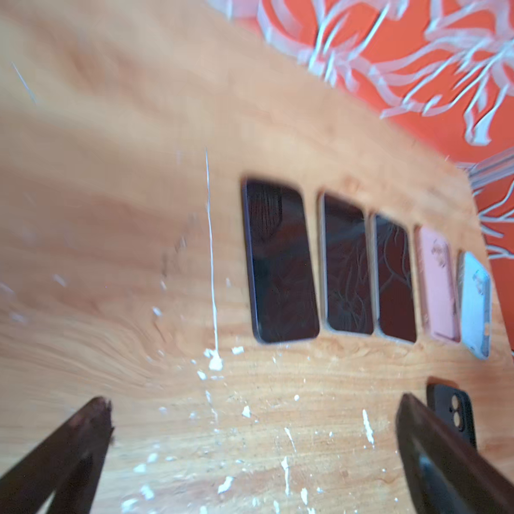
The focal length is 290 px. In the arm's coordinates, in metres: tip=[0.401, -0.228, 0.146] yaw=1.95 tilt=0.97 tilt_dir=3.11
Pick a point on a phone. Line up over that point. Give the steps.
Phone: pixel (280, 272)
Spot straight below the gripper: (152, 393)
Error right in the image ≈ 0.106 m
Error up in the image ≈ 0.094 m
Image right, in the arm's axes = (cos(yaw), sin(yaw)) = (cos(1.95), sin(1.95)) = (-0.370, 0.929)
Image up, in the arm's axes = (-sin(yaw), cos(yaw)) = (-0.929, -0.370)
Move = error right × image right + error up × image up = 0.106 × (-0.370, 0.929) + 0.094 × (-0.929, -0.370) = (-0.127, 0.064) m
Target = tip + move = (0.401, -0.228) + (-0.127, 0.064) = (0.274, -0.164) m
Length of the move = √((-0.127)² + 0.064²) = 0.142 m
Lined up before the move (within 0.02 m)? 0.142 ≥ 0.02, so no
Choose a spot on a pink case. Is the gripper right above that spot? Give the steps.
Pink case: pixel (440, 320)
Spot straight below the gripper: (152, 393)
Error right in the image ≈ 0.376 m
Error up in the image ≈ 0.074 m
Image right, in the arm's axes = (cos(yaw), sin(yaw)) = (cos(1.95), sin(1.95)) = (-0.370, 0.929)
Image up, in the arm's axes = (-sin(yaw), cos(yaw)) = (-0.929, -0.370)
Move = error right × image right + error up × image up = 0.376 × (-0.370, 0.929) + 0.074 × (-0.929, -0.370) = (-0.208, 0.322) m
Target = tip + move = (0.401, -0.228) + (-0.208, 0.322) = (0.193, 0.094) m
Length of the move = √((-0.208)² + 0.322²) = 0.383 m
Lined up (within 0.02 m)? 0.383 ≥ 0.02, so no
